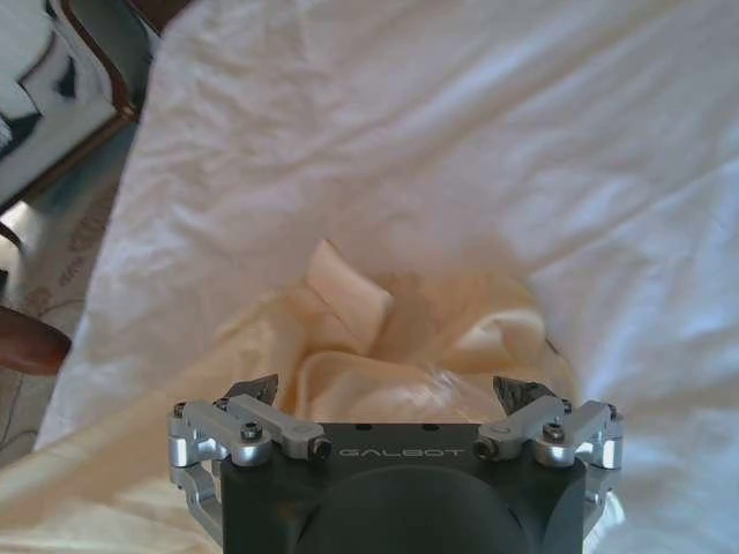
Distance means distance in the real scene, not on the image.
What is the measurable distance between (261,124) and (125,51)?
2.665 meters

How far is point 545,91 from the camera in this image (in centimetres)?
44.7

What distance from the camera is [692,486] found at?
25.0 centimetres

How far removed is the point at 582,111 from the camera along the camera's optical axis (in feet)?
1.351

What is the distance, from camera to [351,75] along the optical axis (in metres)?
0.669

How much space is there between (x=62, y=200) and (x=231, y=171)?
3436 mm

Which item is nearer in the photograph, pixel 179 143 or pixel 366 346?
pixel 366 346

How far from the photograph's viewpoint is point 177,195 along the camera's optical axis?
29.61 inches

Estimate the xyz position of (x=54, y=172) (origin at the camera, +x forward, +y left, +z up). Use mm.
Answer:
(3034, 2091, 734)

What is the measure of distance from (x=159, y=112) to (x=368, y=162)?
75.9 centimetres

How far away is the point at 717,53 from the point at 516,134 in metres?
0.162

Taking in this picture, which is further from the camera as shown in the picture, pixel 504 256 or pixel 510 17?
pixel 510 17

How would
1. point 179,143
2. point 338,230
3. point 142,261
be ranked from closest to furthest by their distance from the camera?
point 338,230 < point 142,261 < point 179,143

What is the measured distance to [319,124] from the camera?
2.139 feet

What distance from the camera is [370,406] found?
1.100ft

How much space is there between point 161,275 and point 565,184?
0.554 m

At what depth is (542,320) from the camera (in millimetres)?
331

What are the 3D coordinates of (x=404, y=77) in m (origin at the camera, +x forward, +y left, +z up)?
(0.596, -0.054, 0.268)

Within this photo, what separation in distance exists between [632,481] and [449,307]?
17.8 cm

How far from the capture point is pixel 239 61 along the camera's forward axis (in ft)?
3.138

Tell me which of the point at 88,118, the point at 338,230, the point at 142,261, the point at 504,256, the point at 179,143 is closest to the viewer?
the point at 504,256

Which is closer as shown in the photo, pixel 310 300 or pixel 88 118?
pixel 310 300

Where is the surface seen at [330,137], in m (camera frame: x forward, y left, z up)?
(0.622, 0.045, 0.197)
